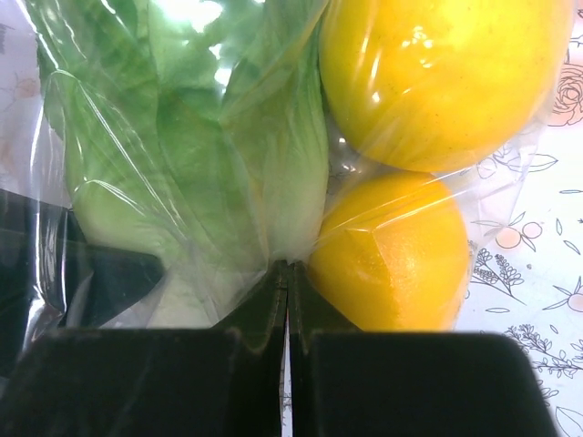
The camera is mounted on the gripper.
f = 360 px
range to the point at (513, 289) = 0.177 meters
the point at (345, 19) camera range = 0.120 meters
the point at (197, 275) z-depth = 0.155 meters
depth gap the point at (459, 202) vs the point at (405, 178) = 0.038 meters
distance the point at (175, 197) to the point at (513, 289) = 0.168 meters
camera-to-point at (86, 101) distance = 0.157 meters
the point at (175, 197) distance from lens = 0.151 meters
